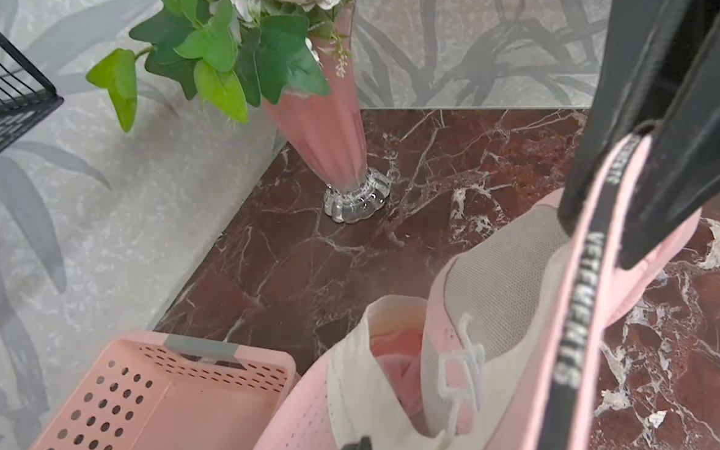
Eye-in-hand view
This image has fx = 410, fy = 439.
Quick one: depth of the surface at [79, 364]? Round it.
54 cm
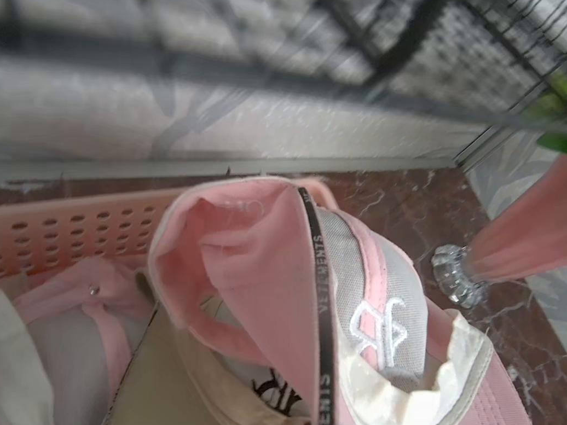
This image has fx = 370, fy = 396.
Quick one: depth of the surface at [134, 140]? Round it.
38 cm
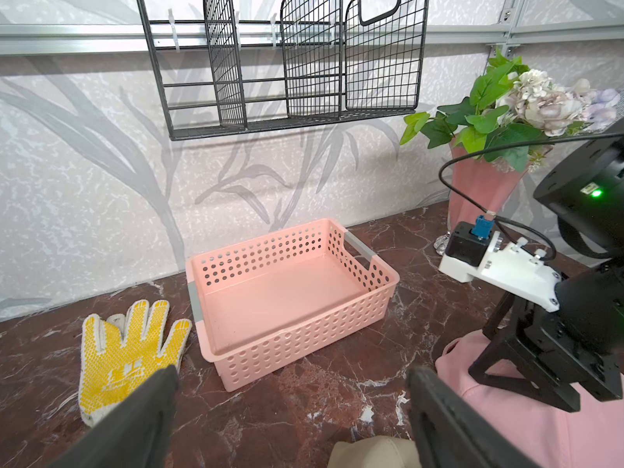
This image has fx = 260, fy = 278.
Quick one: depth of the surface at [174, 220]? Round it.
51 cm
